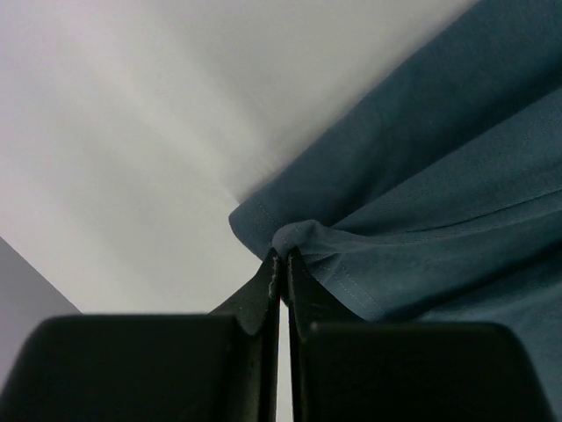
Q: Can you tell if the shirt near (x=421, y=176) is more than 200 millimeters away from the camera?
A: No
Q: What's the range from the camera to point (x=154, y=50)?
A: 155 millimeters from the camera.
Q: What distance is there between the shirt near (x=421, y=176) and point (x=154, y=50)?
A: Around 130 millimeters, point to point.
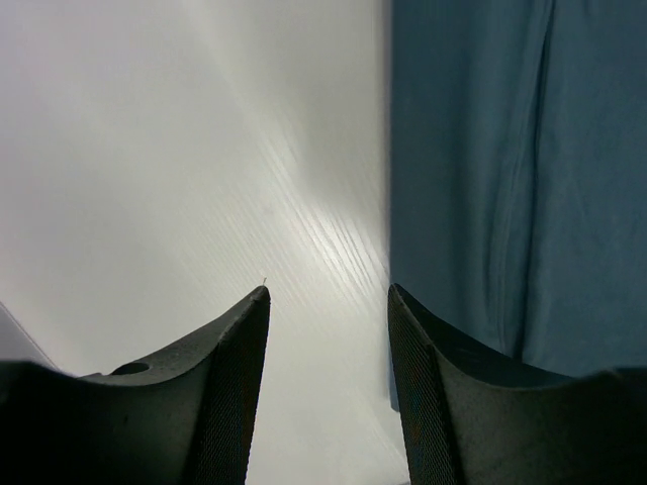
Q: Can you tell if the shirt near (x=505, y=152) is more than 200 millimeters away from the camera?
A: Yes
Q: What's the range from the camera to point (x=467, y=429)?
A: 61 millimeters from the camera.
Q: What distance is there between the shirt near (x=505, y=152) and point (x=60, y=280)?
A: Around 332 millimeters, point to point.
